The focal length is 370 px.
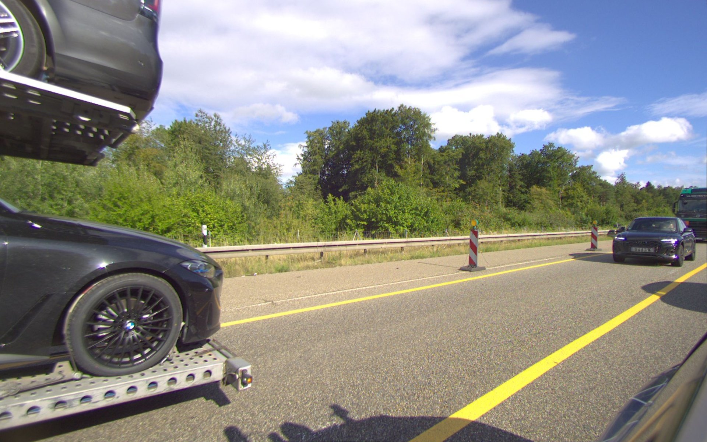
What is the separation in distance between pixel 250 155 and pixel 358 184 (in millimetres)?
28056

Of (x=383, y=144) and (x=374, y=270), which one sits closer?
(x=374, y=270)

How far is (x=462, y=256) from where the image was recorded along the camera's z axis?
47.4 feet

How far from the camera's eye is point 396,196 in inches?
991

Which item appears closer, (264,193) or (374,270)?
(374,270)

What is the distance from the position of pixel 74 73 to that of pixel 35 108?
0.36 m

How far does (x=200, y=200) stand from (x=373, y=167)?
56.5 m

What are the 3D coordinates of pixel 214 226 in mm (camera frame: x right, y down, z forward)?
(-6988, 488, 19052)

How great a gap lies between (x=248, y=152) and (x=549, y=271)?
46.4 m

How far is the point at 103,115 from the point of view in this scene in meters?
2.21

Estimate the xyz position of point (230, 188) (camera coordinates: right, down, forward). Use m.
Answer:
(-8.48, -1.97, 26.15)

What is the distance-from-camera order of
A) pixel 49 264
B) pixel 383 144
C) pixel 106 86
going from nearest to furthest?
1. pixel 49 264
2. pixel 106 86
3. pixel 383 144

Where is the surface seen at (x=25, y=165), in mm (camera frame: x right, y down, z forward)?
(-17759, -2729, 20112)

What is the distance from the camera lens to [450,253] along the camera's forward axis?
15.4 meters

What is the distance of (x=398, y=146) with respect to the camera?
7517cm

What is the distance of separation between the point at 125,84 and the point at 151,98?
20 cm

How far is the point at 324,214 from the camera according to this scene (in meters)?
27.9

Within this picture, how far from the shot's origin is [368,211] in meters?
24.9

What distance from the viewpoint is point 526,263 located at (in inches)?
487

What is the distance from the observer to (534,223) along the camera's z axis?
41393mm

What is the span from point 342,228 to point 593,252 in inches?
621

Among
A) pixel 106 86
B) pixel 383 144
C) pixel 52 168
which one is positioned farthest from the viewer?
pixel 383 144

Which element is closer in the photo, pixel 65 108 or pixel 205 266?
pixel 65 108
